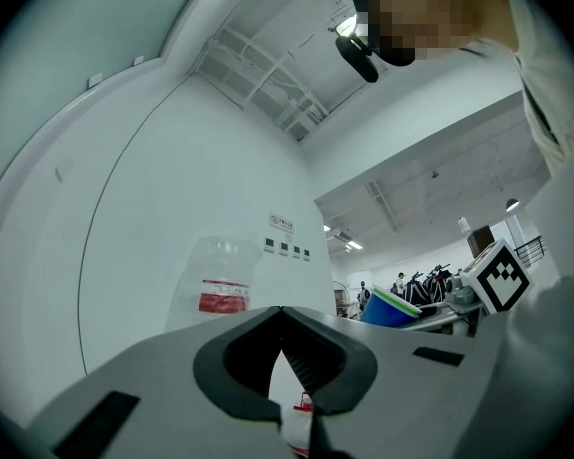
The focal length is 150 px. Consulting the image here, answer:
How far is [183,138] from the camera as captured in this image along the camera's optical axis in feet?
2.545

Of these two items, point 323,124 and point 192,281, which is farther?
point 323,124

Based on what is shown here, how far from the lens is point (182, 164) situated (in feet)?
2.391

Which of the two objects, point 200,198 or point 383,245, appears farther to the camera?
point 383,245

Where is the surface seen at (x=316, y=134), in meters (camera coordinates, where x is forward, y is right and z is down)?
(2.148, 0.473, -1.510)

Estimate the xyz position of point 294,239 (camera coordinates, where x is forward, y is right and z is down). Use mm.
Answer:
(1267, 63, 85)

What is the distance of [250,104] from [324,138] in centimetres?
114.7

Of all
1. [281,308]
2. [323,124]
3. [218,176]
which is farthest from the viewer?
[323,124]

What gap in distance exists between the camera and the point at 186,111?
845mm

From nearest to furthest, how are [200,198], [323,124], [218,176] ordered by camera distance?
[200,198], [218,176], [323,124]

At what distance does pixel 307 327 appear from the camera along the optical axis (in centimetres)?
7.4

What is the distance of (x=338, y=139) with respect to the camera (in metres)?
1.825

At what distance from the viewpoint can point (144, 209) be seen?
1.708ft

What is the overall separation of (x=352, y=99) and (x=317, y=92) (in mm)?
536

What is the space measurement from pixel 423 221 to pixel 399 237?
3.186ft

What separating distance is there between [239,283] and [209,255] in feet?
0.474

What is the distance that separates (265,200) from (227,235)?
47.0 centimetres

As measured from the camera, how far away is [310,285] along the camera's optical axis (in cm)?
120.2

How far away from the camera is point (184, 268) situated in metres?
0.581

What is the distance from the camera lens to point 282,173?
1.520m

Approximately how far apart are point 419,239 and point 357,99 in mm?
4573

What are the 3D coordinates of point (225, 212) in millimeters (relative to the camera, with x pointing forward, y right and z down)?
(853, -365, -102)

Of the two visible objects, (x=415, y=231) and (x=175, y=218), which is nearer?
(x=175, y=218)
